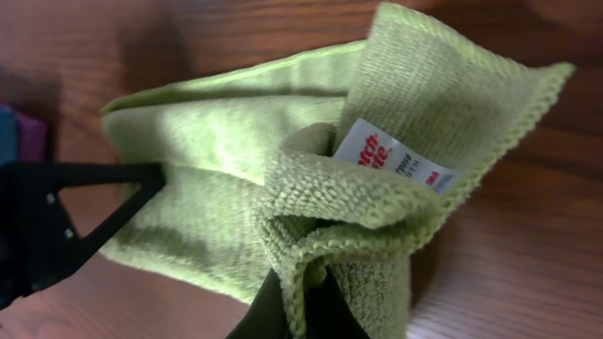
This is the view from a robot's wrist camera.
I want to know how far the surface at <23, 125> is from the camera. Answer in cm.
That's 28.9 centimetres.
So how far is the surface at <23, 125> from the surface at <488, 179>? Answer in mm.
approx 381 millimetres
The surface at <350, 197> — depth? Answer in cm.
The depth is 7.3 centimetres.
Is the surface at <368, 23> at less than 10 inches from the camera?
Yes.
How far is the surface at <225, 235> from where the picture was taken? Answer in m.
It's roughly 0.178 metres from the lens.
